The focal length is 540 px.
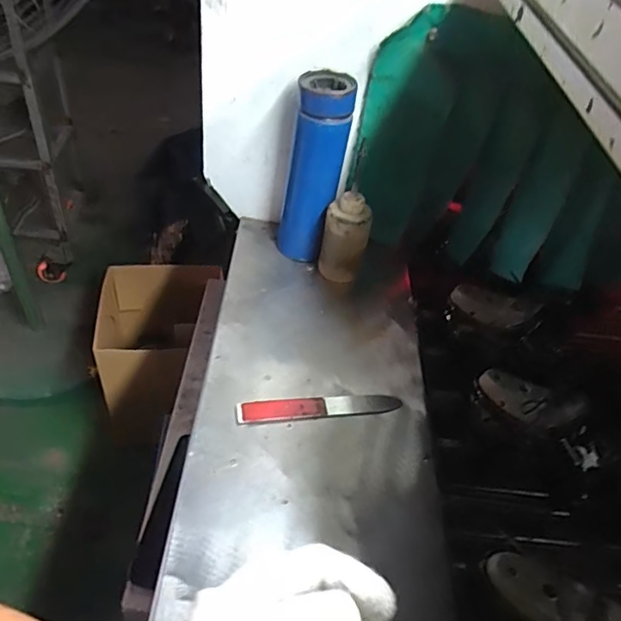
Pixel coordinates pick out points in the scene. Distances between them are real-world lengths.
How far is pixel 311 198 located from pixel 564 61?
33.9cm

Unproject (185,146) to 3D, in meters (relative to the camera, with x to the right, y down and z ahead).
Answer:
(-0.335, -0.438, 1.435)

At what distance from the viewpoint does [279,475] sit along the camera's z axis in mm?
479

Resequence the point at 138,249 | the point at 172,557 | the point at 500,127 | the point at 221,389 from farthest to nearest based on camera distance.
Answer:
the point at 138,249
the point at 500,127
the point at 221,389
the point at 172,557

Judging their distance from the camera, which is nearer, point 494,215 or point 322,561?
point 322,561

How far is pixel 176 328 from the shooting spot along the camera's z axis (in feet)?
4.304

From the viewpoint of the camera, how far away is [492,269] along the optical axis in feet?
2.286

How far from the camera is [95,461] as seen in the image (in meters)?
1.212

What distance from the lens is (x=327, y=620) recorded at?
28.1cm

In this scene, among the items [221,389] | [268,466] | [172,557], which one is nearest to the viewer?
[172,557]

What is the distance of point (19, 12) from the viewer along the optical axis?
85.3cm

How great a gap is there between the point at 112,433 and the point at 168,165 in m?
0.745

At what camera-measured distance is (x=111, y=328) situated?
49.16 inches

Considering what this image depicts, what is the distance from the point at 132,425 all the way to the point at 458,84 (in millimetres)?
999

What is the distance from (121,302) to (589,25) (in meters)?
1.078

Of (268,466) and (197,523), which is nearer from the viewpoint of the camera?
(197,523)

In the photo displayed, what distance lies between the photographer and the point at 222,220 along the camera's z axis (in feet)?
4.488

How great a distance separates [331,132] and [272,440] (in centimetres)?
33.9

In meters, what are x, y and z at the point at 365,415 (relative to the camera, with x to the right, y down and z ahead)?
(0.056, 0.105, 0.539)

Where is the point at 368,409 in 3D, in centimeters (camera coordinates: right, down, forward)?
(5.9, 10.1, 54.3)

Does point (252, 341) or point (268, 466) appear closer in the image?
point (268, 466)

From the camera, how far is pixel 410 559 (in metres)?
0.442

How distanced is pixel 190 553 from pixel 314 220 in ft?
1.320
